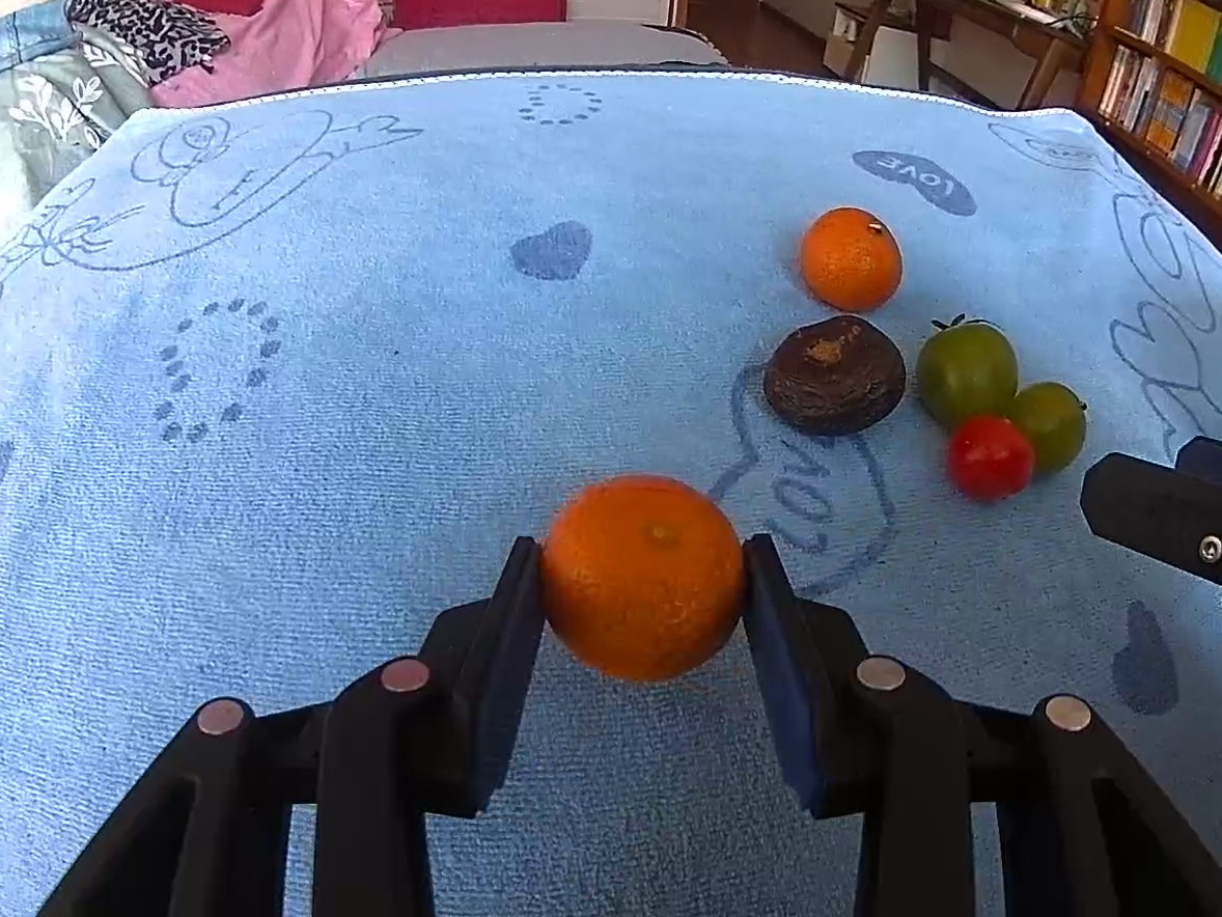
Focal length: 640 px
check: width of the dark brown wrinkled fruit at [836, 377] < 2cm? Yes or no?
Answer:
no
